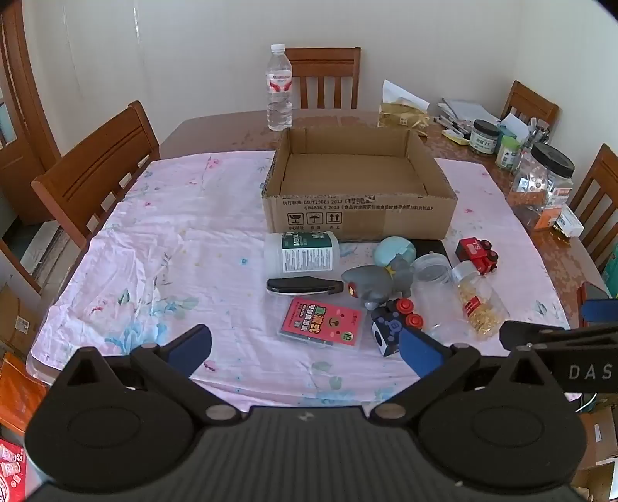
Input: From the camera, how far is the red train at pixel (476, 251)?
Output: 33.6 centimeters
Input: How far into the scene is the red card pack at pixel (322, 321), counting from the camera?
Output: 29.8 centimeters
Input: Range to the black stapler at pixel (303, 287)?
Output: 31.5 centimeters
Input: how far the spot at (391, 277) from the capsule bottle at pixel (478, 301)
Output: 10.5 centimeters
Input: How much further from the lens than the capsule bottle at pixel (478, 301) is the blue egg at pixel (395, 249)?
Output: 7.9 centimeters
